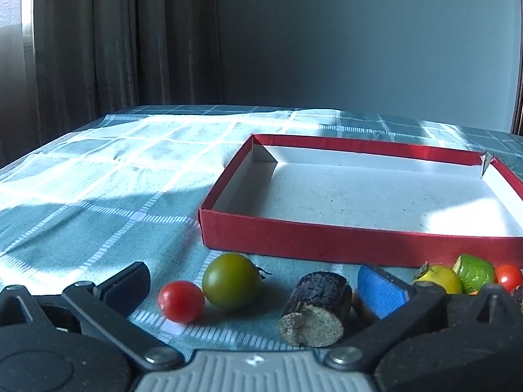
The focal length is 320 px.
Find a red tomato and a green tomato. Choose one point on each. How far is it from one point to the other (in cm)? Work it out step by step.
Red tomato: at (179, 299), depth ≈ 16.5 cm
Green tomato: at (231, 281), depth ≈ 17.4 cm
Gap across the image ≈ 3.0 cm
Depth gap = 17.4 − 16.5 = 0.9 cm
Distance = √(gap across the image² + depth gap²) = √(3.0² + 0.9²) = 3.1 cm
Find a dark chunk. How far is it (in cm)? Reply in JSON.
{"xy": [313, 318], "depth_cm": 14.6}
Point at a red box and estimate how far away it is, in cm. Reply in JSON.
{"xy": [304, 197], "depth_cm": 30.6}
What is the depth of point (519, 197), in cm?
25.5
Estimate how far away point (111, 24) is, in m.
0.780
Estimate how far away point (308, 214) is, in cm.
27.8
